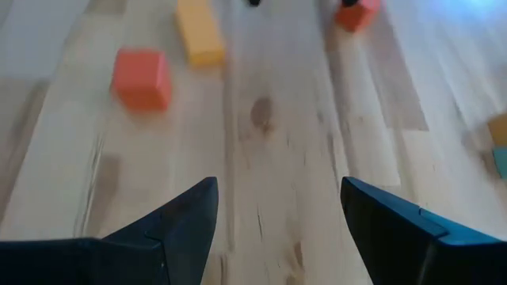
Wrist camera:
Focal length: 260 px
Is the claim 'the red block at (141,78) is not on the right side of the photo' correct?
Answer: Yes.
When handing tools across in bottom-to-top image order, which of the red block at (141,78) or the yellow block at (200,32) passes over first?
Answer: The red block.
